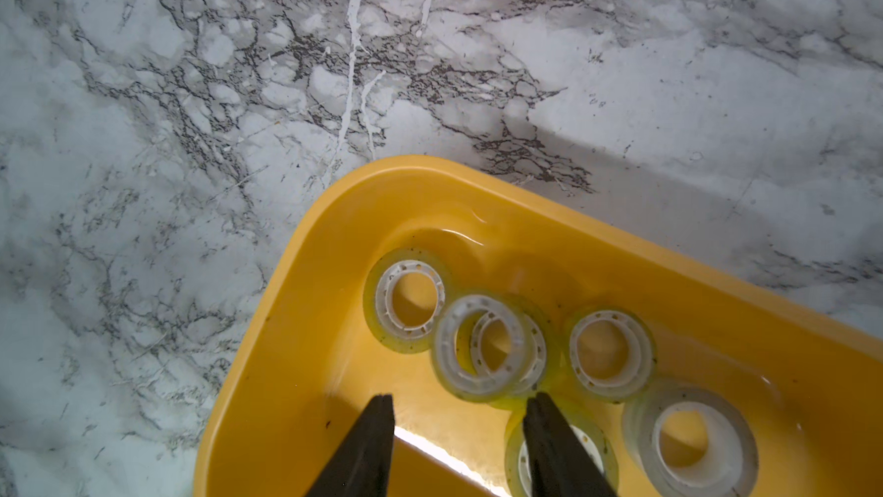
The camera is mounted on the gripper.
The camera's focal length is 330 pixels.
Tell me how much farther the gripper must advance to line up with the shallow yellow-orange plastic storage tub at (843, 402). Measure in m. Still 0.030 meters.
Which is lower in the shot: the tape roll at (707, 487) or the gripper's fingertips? In the shot, the tape roll at (707, 487) appears lower than the gripper's fingertips.
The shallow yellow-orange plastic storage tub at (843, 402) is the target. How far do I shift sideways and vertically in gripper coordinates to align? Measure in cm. Shift 15.3 centimeters right and 3.0 centimeters down.
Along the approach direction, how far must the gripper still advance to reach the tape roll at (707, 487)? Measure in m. 0.018 meters ahead.
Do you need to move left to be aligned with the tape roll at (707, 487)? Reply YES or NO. NO
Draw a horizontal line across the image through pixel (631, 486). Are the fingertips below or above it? In the image, the fingertips are above pixel (631, 486).
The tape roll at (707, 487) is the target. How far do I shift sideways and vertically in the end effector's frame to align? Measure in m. Move 0.102 meters right and 0.064 meters down.
